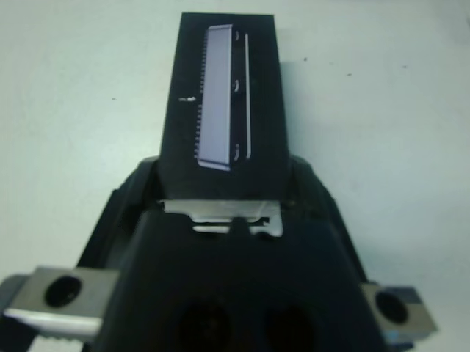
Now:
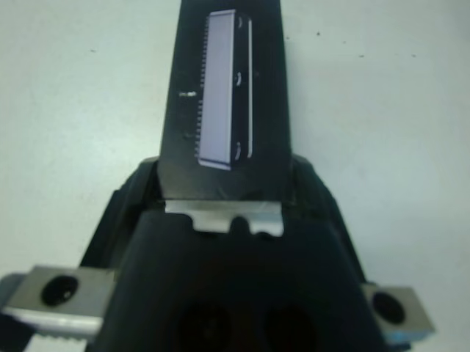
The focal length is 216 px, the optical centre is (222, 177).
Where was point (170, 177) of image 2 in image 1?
moved
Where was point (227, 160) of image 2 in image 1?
moved
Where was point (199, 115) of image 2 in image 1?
moved
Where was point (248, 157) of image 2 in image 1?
moved
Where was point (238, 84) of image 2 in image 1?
moved
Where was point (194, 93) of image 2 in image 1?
moved
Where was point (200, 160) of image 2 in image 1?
moved
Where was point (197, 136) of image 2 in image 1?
moved
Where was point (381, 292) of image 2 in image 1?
on the gripper
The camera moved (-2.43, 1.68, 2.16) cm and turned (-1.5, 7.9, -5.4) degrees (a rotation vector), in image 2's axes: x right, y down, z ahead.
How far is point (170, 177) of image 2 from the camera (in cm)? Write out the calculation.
Match in image 1: it moved, so can't triangulate
Depth by eye ≈ 9.3 cm
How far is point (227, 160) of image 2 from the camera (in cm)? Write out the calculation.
Match in image 1: it moved, so can't triangulate
Depth by eye ≈ 9.3 cm
